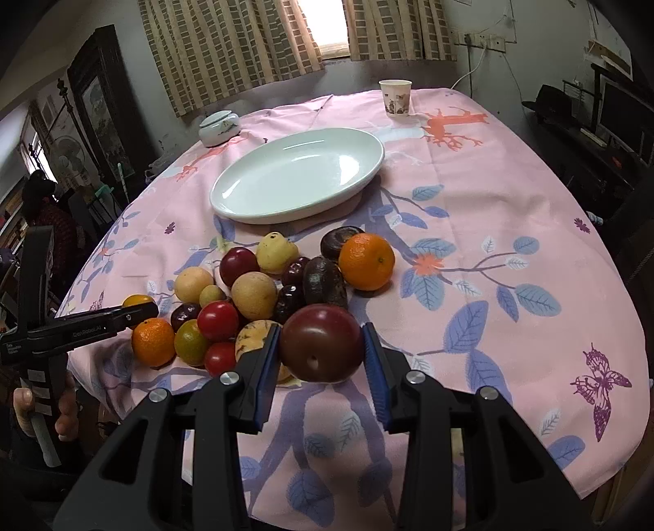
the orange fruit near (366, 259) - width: 4 cm
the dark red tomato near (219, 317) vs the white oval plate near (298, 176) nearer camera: the dark red tomato
